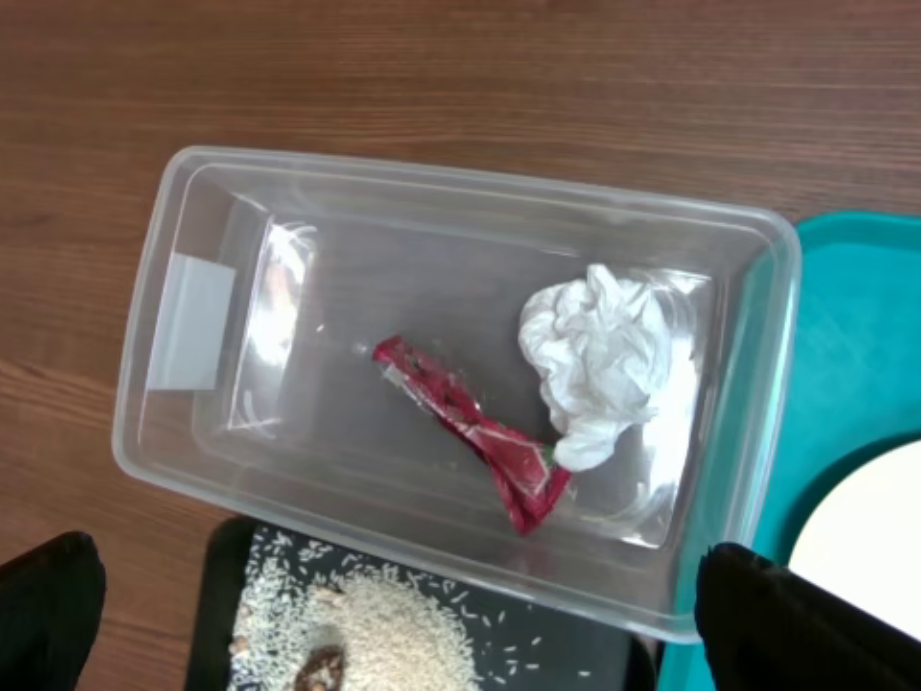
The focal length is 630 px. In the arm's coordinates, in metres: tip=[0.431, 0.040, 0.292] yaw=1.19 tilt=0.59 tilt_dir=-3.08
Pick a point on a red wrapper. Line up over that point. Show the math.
Red wrapper: at (530, 480)
Where the gripper would land: (531, 440)
Offset right in the picture ~ -0.001 m
Offset up in the picture ~ -0.023 m
Picture right, in the arm's axes = (cos(yaw), sin(yaw)) = (cos(1.19), sin(1.19)) = (0.372, 0.928)
Picture up, in the arm's axes = (-sin(yaw), cos(yaw)) = (-0.928, 0.372)
Move = offset right * picture right + offset up * picture up = -0.001 * (0.372, 0.928) + (-0.023) * (-0.928, 0.372) = (0.021, -0.009) m
New position = tip + move = (0.431, 0.040) + (0.021, -0.009) = (0.452, 0.031) m
Length of the move = sqrt(0.021**2 + (-0.009)**2) = 0.023 m
Lined up already (within 0.02 m)? 0.023 >= 0.02, so no
